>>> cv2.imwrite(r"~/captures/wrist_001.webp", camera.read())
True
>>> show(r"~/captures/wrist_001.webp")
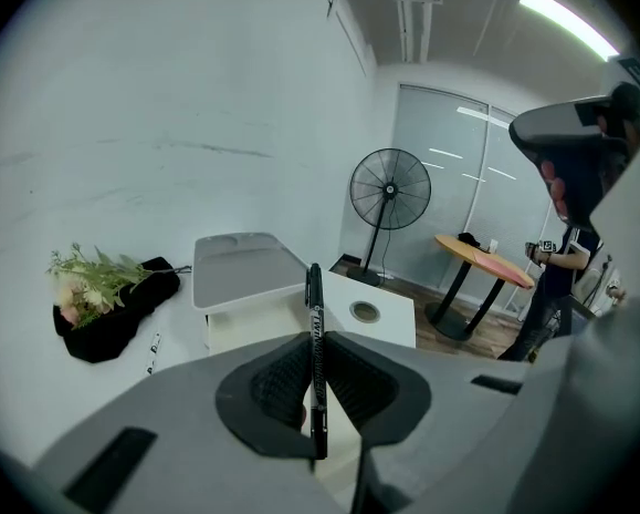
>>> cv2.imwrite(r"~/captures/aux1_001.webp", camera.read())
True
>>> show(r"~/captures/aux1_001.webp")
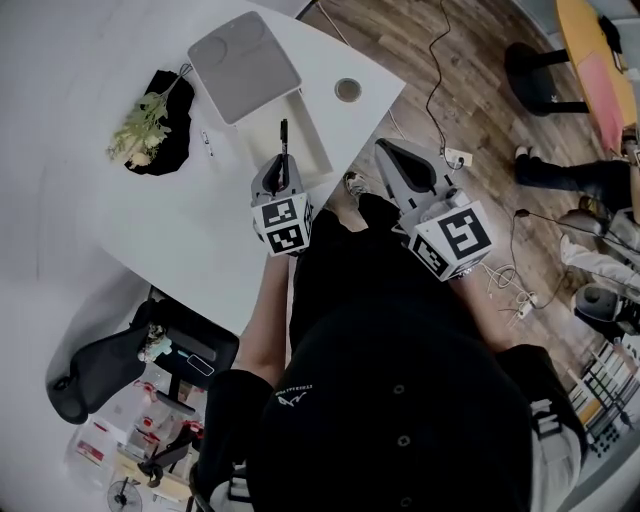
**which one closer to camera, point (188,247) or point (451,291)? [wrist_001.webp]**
point (188,247)

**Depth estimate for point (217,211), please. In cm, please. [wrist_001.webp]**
45.5 cm

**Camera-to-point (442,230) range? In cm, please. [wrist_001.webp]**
176.5 cm

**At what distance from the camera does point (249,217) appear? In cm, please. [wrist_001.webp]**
58.8 cm

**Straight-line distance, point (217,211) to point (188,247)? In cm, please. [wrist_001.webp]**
13.8 cm

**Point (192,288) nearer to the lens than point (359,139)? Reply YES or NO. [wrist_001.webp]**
YES

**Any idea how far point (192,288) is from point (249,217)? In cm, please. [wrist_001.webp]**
43.9 cm

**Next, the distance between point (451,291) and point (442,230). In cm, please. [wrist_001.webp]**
84.3 cm

